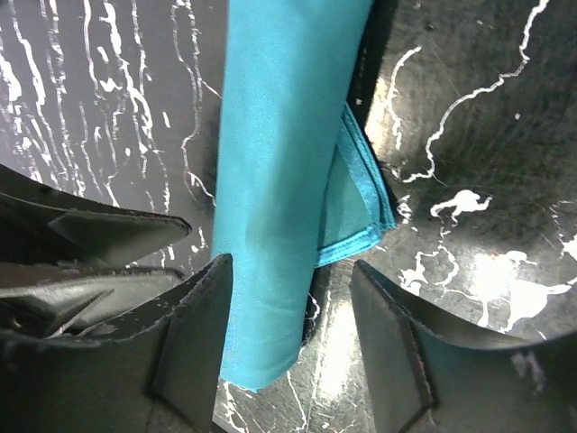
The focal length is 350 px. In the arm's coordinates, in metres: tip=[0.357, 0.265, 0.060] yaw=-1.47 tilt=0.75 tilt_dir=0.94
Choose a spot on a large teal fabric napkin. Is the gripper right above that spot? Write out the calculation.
Large teal fabric napkin: at (303, 205)
Where the gripper would land: (336, 230)
Offset right in the image: about -0.006 m
Offset up in the image: about 0.020 m
Image right, in the arm's axes = (cos(yaw), sin(yaw)) = (cos(-1.47), sin(-1.47)) = (0.101, -0.995)
Image up, in the arm's axes = (-sin(yaw), cos(yaw)) = (0.995, 0.101)
Move = offset right * image right + offset up * image up = -0.006 * (0.101, -0.995) + 0.020 * (0.995, 0.101) = (0.019, 0.008) m
New position = tip + move = (0.357, 0.265) + (0.019, 0.008) = (0.376, 0.273) m
Distance to move = sqrt(0.019^2 + 0.008^2) = 0.021 m
Lined up (within 0.02 m)? 0.021 >= 0.02, so no
